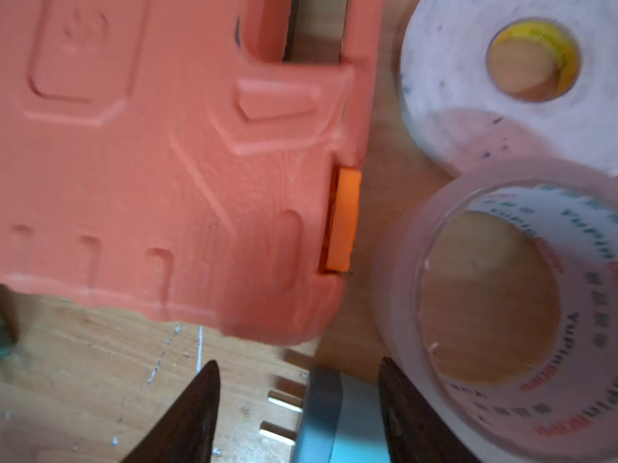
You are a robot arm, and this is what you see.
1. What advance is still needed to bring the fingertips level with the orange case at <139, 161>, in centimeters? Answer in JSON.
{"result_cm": 2.6}
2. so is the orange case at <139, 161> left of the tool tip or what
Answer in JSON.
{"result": true}
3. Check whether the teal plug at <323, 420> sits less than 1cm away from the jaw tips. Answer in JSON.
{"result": false}
